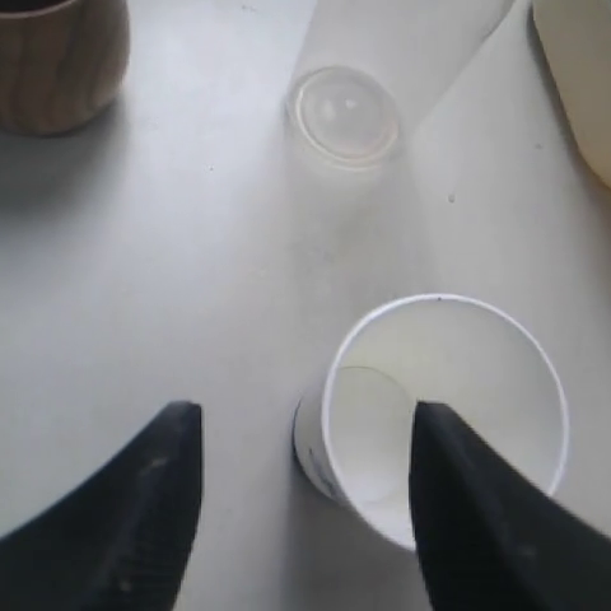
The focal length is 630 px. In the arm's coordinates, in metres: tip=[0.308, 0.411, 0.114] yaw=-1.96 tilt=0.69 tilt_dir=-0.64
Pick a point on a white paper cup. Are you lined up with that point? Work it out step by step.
White paper cup: at (486, 369)
Spot straight below the gripper: (236, 461)
Error right in the image ≈ 0.075 m
Error up in the image ≈ 0.029 m
Image right, in the arm's axes = (cos(yaw), sin(yaw)) = (cos(-1.96), sin(-1.96)) = (-0.379, -0.925)
Image up, in the arm's axes = (-sin(yaw), cos(yaw)) = (0.925, -0.379)
Move = error right × image right + error up × image up = 0.075 × (-0.379, -0.925) + 0.029 × (0.925, -0.379) = (-0.002, -0.080) m
Goal = tip + move = (0.308, 0.411) + (-0.002, -0.080) = (0.306, 0.331) m
Length of the move = √((-0.002)² + (-0.080)²) = 0.080 m
Lined up (within 0.02 m)? 0.080 ≥ 0.02, so no
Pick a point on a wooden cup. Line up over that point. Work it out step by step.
Wooden cup: at (23, 57)
Spot straight below the gripper: (236, 461)
Error right in the image ≈ -0.081 m
Error up in the image ≈ 0.122 m
Image right, in the arm's axes = (cos(yaw), sin(yaw)) = (cos(-1.96), sin(-1.96)) = (-0.379, -0.925)
Image up, in the arm's axes = (-sin(yaw), cos(yaw)) = (0.925, -0.379)
Move = error right × image right + error up × image up = -0.081 × (-0.379, -0.925) + 0.122 × (0.925, -0.379) = (0.144, 0.029) m
Goal = tip + move = (0.308, 0.411) + (0.144, 0.029) = (0.452, 0.440) m
Length of the move = √(0.144² + 0.029²) = 0.147 m
Lined up before the move (within 0.02 m)? 0.147 ≥ 0.02, so no
